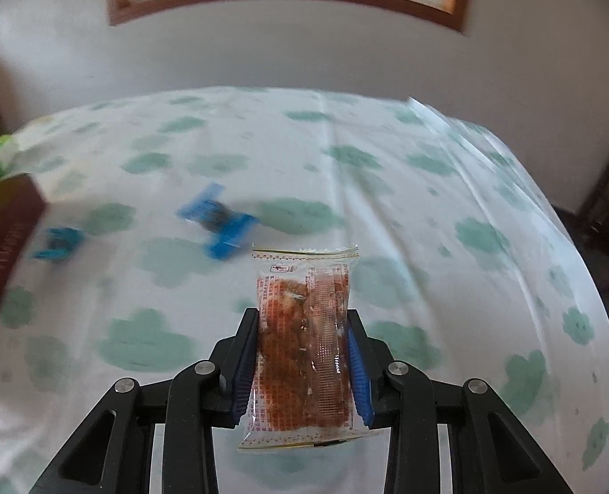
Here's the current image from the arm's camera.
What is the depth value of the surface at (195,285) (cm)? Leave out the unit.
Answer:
17.5
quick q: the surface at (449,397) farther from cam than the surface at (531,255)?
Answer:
no
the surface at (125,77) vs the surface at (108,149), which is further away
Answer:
surface at (125,77)
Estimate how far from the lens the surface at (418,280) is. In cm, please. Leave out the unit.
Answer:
19.2
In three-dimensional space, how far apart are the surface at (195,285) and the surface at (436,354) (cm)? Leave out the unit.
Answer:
16.9
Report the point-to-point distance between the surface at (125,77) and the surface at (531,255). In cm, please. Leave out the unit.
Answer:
154.9
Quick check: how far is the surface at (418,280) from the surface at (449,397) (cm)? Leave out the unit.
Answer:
13.3
